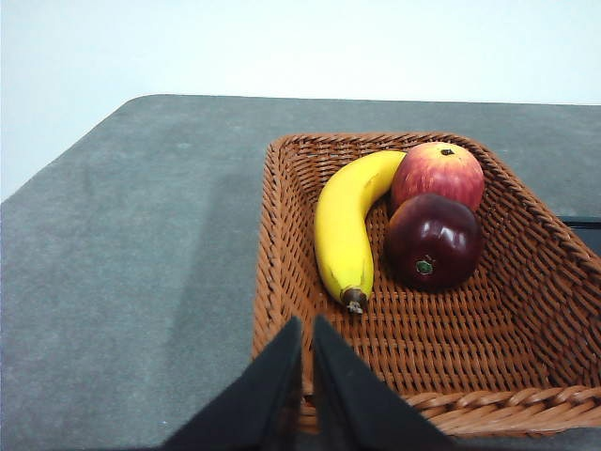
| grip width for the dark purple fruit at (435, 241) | 6cm. |
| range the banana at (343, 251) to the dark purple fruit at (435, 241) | 6cm. |
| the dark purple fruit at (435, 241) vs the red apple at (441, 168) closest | The dark purple fruit. |
